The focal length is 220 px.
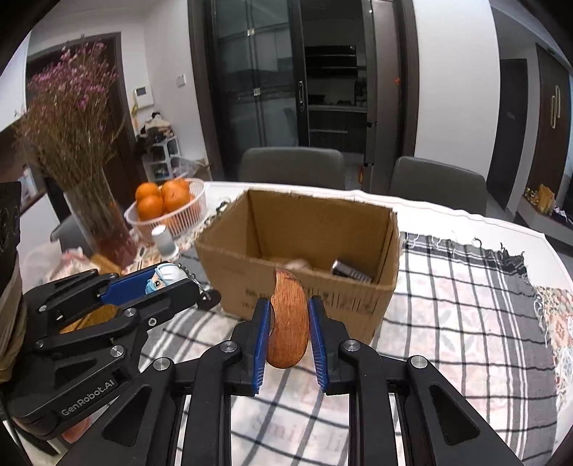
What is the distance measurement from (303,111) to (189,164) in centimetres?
99.0

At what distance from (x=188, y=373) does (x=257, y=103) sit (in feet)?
5.672

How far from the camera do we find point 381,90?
4.011ft

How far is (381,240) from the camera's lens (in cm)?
31.5

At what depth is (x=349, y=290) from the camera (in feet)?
0.639

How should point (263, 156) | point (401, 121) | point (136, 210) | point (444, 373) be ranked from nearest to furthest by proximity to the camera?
1. point (444, 373)
2. point (136, 210)
3. point (263, 156)
4. point (401, 121)

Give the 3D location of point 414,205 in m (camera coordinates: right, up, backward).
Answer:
(0.373, 0.084, -0.578)

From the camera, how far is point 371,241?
323 mm

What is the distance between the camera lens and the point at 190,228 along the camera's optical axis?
555mm

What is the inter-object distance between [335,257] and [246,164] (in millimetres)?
537

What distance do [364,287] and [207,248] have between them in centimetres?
17.4

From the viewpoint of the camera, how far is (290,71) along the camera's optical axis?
124.1 cm

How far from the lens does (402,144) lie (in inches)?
50.21

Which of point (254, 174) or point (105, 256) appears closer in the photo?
point (105, 256)

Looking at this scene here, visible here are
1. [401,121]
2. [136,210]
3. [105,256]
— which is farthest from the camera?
[401,121]

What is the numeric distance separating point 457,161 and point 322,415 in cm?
156.1

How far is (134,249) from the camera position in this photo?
0.495 m

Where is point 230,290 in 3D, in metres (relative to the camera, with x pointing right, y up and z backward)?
(-0.075, -0.076, -0.284)

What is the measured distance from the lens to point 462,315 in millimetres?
279

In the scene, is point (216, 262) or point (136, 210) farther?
point (136, 210)

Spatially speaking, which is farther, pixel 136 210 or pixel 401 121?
pixel 401 121

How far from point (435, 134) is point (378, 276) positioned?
127.6 cm

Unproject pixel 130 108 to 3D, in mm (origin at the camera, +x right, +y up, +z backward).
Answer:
(-1324, 1088, -1351)
